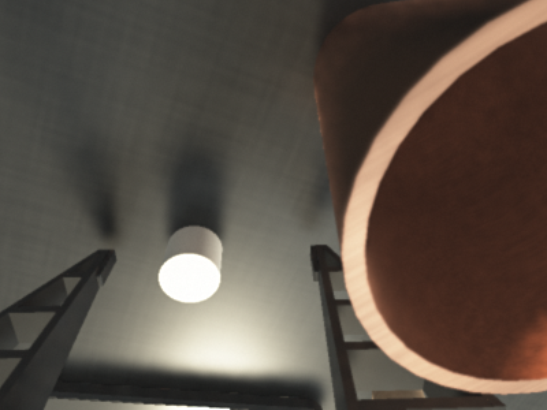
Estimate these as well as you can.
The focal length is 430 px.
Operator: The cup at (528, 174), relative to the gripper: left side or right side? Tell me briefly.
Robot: Right, that's it.
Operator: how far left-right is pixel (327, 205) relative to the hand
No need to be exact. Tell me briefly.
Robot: Just about 4 cm to the right.
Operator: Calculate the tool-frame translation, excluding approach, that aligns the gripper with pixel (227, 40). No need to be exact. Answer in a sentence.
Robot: 1 cm to the right and 8 cm up should do it.
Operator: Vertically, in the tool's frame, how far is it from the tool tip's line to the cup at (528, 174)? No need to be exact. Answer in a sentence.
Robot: Nudge it 5 cm up.
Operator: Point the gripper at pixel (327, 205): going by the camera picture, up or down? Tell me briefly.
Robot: Should be up.
